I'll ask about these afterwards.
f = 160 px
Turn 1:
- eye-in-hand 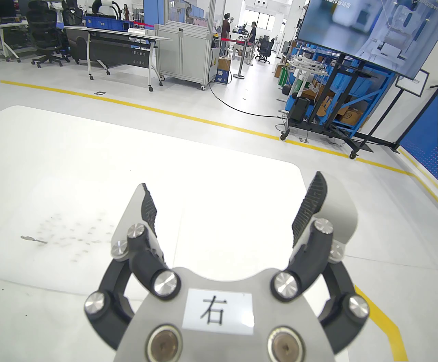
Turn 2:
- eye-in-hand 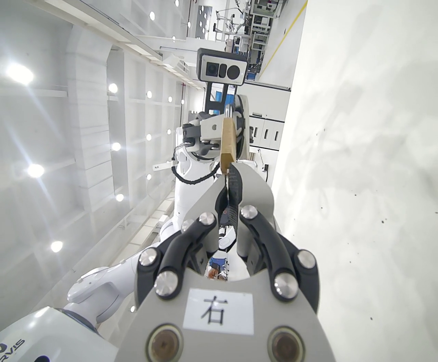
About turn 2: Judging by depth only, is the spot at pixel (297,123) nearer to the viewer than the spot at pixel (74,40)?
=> yes
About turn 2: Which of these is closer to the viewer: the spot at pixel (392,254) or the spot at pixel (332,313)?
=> The spot at pixel (392,254).
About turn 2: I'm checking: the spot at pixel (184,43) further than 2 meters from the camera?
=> yes
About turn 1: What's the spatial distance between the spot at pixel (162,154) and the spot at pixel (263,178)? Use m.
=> Somewhere around 0.279 meters.
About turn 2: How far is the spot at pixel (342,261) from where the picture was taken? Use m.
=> Roughly 0.194 meters from the viewpoint.
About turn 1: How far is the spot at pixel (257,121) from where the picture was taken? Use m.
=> 2.431 meters, roughly.
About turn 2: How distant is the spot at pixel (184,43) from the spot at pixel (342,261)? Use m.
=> Close to 5.715 meters.
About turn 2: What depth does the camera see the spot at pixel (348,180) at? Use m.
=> Approximately 0.204 meters.
